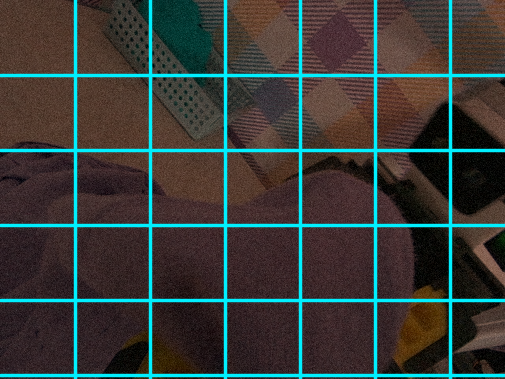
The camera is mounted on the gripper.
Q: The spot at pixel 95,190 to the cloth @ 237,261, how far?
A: approx. 273 mm
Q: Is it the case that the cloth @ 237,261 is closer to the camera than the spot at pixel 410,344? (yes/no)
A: yes
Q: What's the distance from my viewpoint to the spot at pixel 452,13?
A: approx. 558 mm
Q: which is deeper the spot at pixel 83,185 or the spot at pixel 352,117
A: the spot at pixel 352,117
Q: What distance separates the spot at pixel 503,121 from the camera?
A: approx. 112 mm
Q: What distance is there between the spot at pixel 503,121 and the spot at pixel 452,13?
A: approx. 603 mm
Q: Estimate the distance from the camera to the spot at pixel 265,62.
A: approx. 714 mm
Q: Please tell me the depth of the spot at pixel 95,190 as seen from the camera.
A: approx. 292 mm
